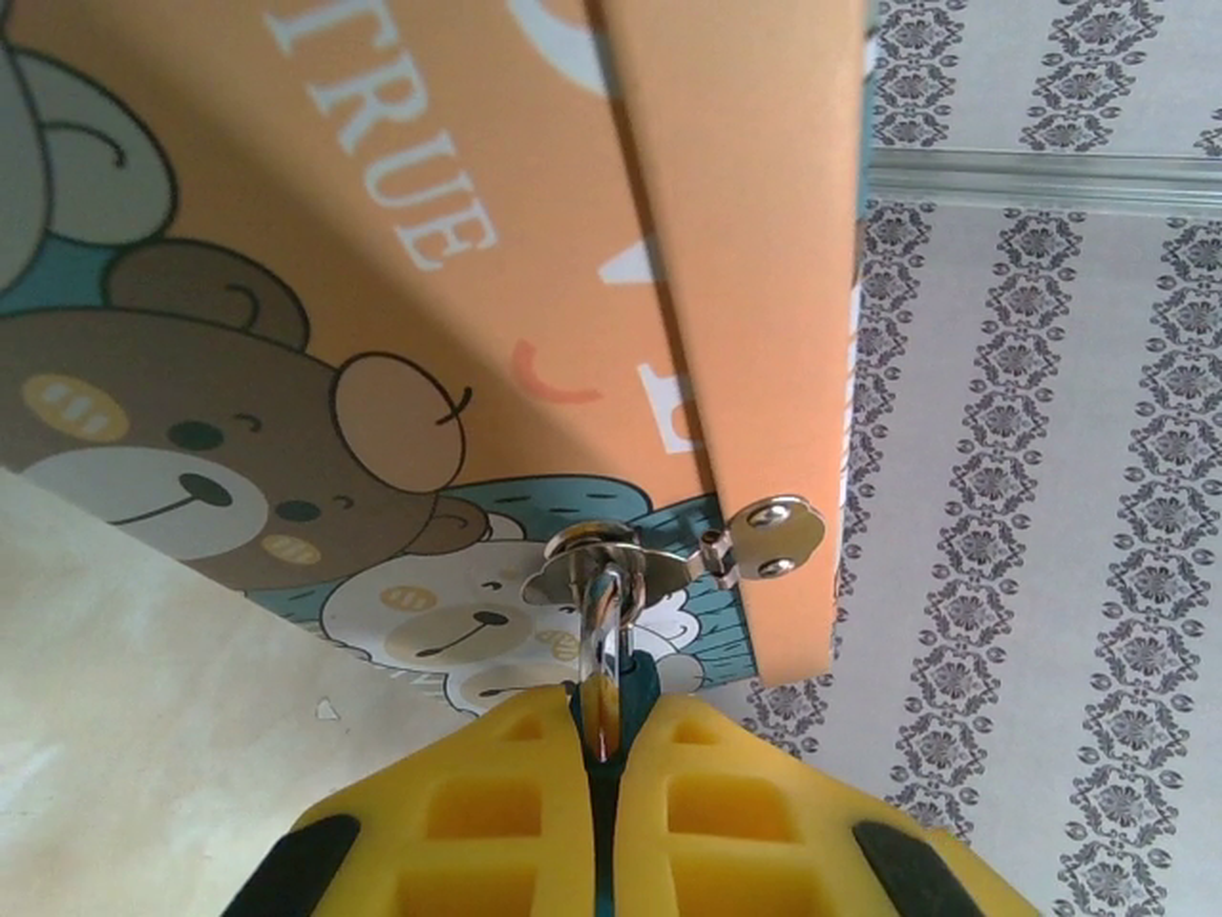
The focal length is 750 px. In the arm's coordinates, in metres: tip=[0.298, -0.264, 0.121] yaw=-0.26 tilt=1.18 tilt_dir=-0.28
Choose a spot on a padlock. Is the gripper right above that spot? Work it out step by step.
Padlock: at (604, 618)
Spot straight below the gripper: (47, 553)
Error right in the image ≈ -0.001 m
Error up in the image ≈ 0.019 m (measured in the arm's xy plane; from this camera angle, the point appears below the landing spot)
Image right, in the arm's axes = (cos(yaw), sin(yaw)) = (cos(-0.26), sin(-0.26)) = (0.966, -0.257)
Image up, in the arm's axes = (-sin(yaw), cos(yaw)) = (0.257, 0.966)
Move = error right × image right + error up × image up = -0.001 × (0.966, -0.257) + 0.019 × (0.257, 0.966) = (0.004, 0.019) m
Goal = tip + move = (0.298, -0.264) + (0.004, 0.019) = (0.302, -0.245) m
Length of the move = √(0.004² + 0.019²) = 0.019 m
Lined up (within 0.02 m)? 0.019 < 0.02, so yes
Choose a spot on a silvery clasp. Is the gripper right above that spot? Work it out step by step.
Silvery clasp: at (766, 541)
Spot straight below the gripper: (47, 553)
Error right in the image ≈ 0.014 m
Error up in the image ≈ 0.024 m
Image right, in the arm's axes = (cos(yaw), sin(yaw)) = (cos(-0.26), sin(-0.26)) = (0.966, -0.257)
Image up, in the arm's axes = (-sin(yaw), cos(yaw)) = (0.257, 0.966)
Move = error right × image right + error up × image up = 0.014 × (0.966, -0.257) + 0.024 × (0.257, 0.966) = (0.020, 0.020) m
Goal = tip + move = (0.298, -0.264) + (0.020, 0.020) = (0.318, -0.244) m
Length of the move = √(0.020² + 0.020²) = 0.028 m
Lined up (within 0.02 m)? 0.028 ≥ 0.02, so no
